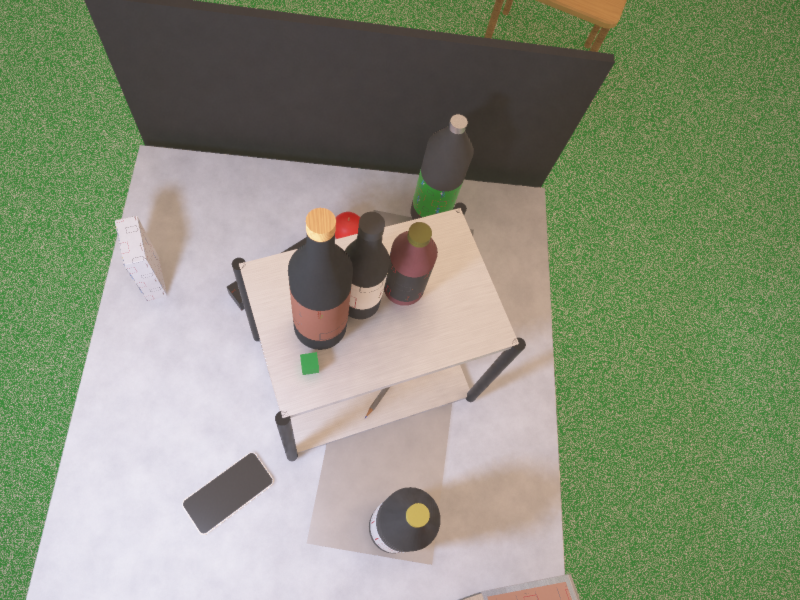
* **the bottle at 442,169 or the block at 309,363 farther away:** the bottle
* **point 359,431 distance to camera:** 1165 mm
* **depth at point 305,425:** 1157 mm
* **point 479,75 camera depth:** 1178 mm
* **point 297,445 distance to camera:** 1142 mm
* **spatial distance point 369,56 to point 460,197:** 389 mm
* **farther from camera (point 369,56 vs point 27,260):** point 27,260
